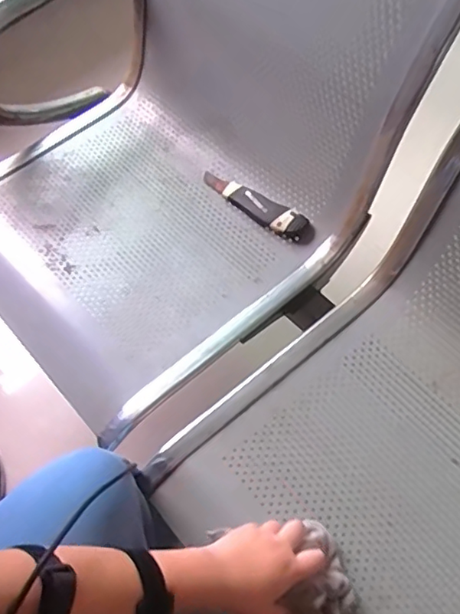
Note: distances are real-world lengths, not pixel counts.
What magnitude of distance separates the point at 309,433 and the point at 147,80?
0.696 metres

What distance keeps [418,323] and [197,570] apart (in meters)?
0.434

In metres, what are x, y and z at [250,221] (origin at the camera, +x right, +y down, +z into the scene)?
(0.030, -0.128, 0.861)

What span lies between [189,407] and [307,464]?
0.172 meters

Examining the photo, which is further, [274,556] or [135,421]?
[135,421]

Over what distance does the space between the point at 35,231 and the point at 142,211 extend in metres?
0.172

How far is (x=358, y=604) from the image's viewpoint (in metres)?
0.586

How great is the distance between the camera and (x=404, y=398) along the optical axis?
2.350 ft

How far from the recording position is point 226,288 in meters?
0.799

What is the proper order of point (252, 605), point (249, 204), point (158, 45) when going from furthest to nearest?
1. point (158, 45)
2. point (249, 204)
3. point (252, 605)

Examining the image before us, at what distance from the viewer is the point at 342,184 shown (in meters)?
0.776

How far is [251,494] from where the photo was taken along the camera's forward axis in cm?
65.5

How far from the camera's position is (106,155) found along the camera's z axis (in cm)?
96.1

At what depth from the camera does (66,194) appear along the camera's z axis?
91.4 centimetres

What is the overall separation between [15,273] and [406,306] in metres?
0.557

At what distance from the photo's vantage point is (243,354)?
2.540 feet

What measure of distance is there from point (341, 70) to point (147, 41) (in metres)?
0.355

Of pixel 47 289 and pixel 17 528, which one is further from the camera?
pixel 47 289

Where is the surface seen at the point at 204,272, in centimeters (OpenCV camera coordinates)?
(-3.8, -4.9, 81.8)

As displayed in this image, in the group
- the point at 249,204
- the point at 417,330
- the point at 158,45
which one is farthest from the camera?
the point at 158,45

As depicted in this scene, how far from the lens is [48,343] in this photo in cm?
79.8

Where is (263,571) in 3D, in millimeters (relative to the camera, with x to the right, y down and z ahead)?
(31, 247, 511)

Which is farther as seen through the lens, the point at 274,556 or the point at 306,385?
the point at 306,385
